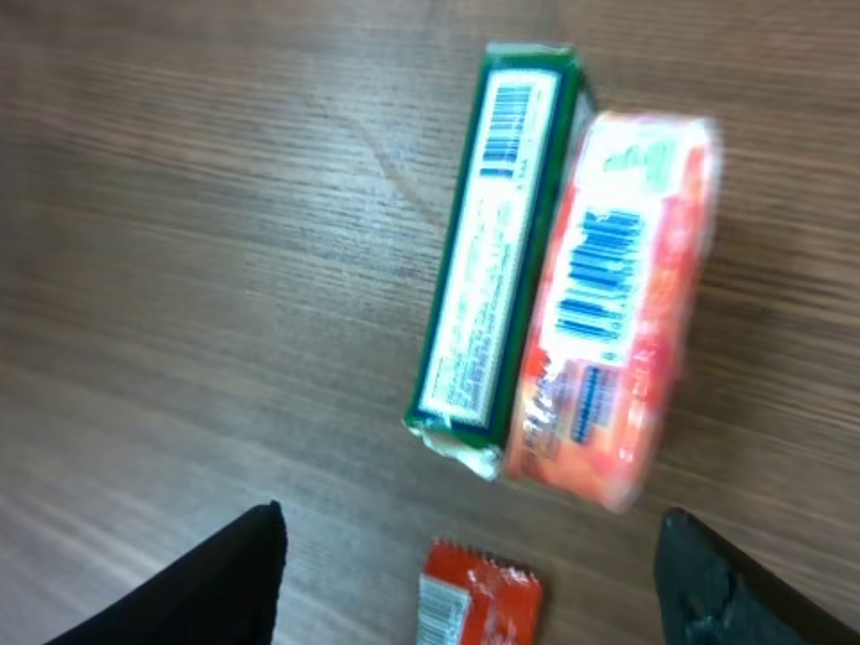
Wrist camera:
Question: Should you shift left or right to be lined up with the barcode-up orange packet at (631, 233)?
Answer: right

Question: With a tolerance of 1 inch, is the gripper pointed at the green snack bag at (533, 113)?
Answer: no

Question: how far forward must the claw go to be level with the green snack bag at (533, 113)
I need it in inches. Roughly is fine. Just the number.
Answer: 3

Question: Going 2 inches along the direction the fingers point: short of the barcode-up orange packet at (631, 233) still?
Answer: no

Question: For pointing straight at the barcode-up orange packet at (631, 233), is the needed shift up or down in the camera frame?
Answer: up

